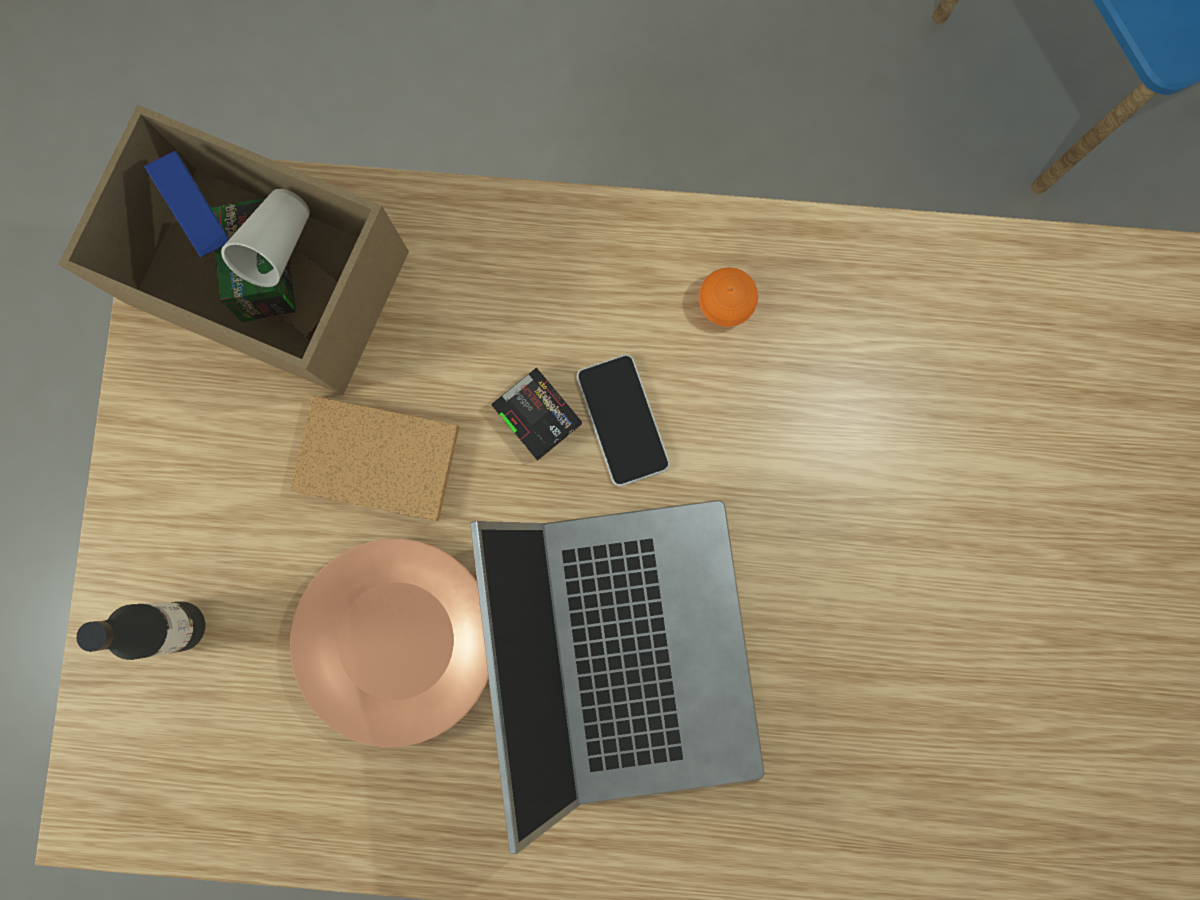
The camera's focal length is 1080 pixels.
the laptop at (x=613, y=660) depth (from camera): 1.29m
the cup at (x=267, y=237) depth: 1.20m
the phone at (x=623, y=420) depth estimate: 1.33m
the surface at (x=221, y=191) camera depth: 1.37m
